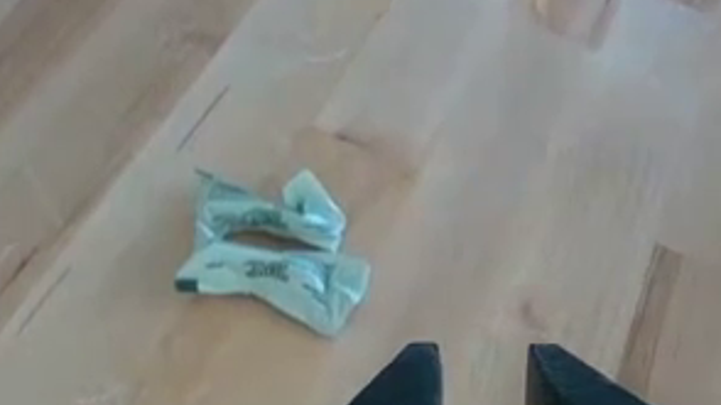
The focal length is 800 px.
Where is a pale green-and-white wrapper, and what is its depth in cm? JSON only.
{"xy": [312, 283], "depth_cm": 24.8}
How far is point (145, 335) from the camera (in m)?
0.241
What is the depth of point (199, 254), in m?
0.241
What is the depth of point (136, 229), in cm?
25.8
